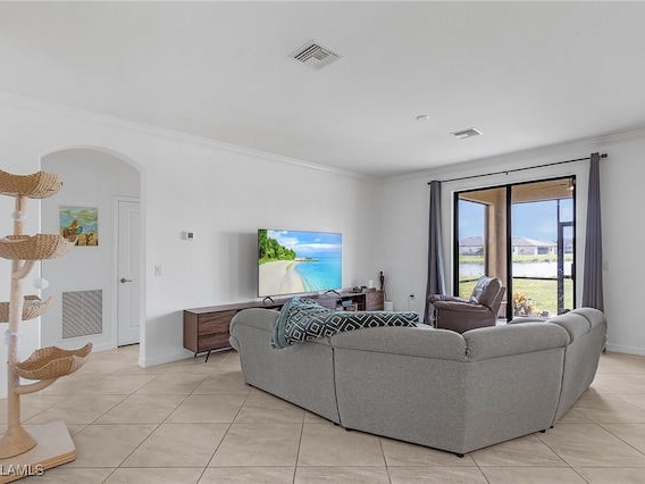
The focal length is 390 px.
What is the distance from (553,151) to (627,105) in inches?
58.4

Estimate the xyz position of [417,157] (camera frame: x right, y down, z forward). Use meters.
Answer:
(1.40, -1.24, 5.66)

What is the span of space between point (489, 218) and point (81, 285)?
583 cm

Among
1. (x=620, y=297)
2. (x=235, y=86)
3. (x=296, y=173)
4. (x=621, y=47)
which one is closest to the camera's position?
(x=621, y=47)

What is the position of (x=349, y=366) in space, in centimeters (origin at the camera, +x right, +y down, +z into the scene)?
(18, 83, 258)

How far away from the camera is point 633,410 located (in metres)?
2.99

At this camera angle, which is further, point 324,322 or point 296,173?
point 296,173

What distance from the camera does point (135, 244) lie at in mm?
5324

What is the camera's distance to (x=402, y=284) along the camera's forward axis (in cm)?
697

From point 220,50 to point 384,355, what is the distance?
7.64ft

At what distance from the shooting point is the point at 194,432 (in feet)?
8.94

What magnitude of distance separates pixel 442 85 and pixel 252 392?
312 centimetres

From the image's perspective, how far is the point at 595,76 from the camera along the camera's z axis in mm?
3055

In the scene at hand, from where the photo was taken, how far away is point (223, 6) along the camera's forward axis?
2.21 metres

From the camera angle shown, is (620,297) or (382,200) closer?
(620,297)

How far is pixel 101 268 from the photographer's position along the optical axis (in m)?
5.05

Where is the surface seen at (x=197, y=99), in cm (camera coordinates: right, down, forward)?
(-114, -130, 354)

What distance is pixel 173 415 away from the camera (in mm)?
3013

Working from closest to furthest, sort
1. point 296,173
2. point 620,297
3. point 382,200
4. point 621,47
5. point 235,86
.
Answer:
point 621,47, point 235,86, point 620,297, point 296,173, point 382,200

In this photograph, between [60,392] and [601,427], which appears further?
[60,392]

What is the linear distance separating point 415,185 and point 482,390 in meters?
5.00

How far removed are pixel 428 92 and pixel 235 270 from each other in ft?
10.5

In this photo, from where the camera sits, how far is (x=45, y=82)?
3.20 meters
